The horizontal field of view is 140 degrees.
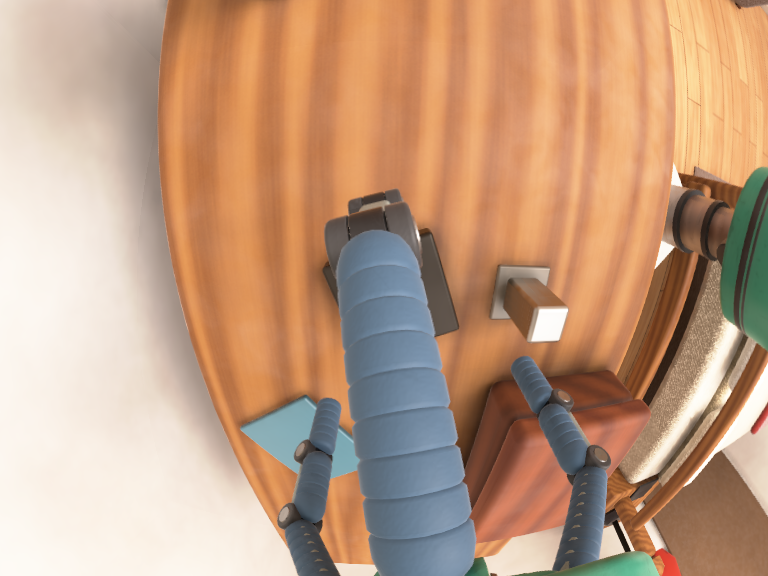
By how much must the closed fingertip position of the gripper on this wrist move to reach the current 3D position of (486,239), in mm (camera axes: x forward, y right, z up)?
(62, 63, 67)

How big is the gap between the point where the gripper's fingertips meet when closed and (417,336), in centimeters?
12.9

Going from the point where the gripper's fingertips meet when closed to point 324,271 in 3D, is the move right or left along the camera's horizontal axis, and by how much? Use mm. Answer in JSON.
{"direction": "left", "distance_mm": 60}

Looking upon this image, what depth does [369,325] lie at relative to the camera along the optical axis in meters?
0.05

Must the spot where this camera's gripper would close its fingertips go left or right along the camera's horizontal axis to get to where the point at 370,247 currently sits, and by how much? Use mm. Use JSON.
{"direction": "left", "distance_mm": 19}

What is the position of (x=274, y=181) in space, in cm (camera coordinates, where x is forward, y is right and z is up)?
(21.7, -8.2, 8.0)

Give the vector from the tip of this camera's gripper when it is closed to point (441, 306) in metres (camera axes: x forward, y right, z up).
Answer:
(0.065, 0.027, 0.015)

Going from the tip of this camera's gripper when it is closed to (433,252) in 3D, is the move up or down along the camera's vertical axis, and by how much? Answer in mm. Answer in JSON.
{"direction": "up", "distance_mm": 55}

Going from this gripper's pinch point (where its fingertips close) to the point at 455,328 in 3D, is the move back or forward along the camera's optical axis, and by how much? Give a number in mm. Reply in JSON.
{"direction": "forward", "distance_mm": 73}

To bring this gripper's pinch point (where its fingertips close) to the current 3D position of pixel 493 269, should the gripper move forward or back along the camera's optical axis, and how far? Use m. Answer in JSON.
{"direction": "forward", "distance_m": 0.072}

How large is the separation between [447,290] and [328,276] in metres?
0.09

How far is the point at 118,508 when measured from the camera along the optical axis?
29.5 centimetres

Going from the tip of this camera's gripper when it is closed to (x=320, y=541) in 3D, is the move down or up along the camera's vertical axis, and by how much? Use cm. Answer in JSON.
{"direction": "down", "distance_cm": 7.8}

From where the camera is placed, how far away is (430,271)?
0.743 feet

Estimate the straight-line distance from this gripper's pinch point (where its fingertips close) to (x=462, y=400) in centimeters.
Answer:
16.6

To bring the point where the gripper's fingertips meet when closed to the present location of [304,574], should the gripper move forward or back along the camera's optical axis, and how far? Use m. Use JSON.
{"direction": "back", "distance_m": 0.093}

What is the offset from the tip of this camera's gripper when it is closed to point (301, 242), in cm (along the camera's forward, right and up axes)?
(6.3, -8.1, 6.5)

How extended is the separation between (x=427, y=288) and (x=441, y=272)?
1.6 centimetres

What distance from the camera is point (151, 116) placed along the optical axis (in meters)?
0.41

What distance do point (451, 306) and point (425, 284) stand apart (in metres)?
0.03
